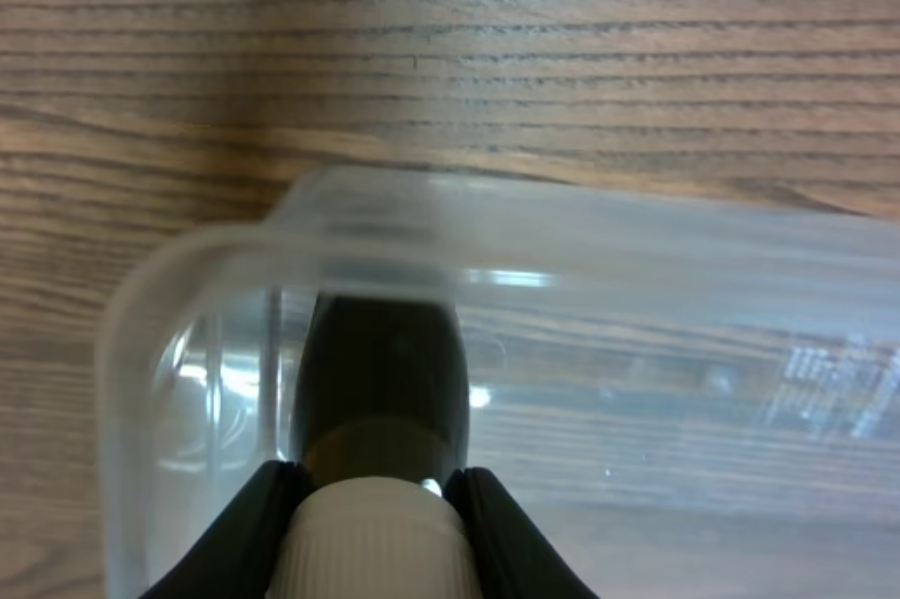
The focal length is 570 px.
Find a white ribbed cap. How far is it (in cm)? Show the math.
Pixel: (376, 526)
Edge pixels: (284, 540), (466, 540)
Apparent size = 466 - 284 = 182 px
True size ≈ 2.4 cm
Distance = focal length × true size / apparent size = 570 × 2.4 / 182 = 7.5 cm
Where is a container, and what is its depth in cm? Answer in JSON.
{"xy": [650, 309], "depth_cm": 17.8}
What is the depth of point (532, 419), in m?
0.194
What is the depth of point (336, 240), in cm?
16.5
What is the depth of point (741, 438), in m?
0.199
